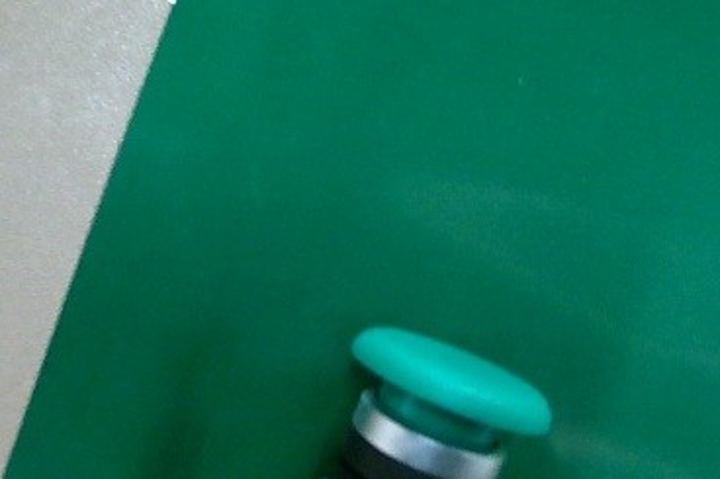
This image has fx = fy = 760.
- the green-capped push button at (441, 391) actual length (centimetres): 4
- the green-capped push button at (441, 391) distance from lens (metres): 0.13
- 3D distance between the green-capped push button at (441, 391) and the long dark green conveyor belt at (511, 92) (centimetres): 6
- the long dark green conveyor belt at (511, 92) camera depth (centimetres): 15
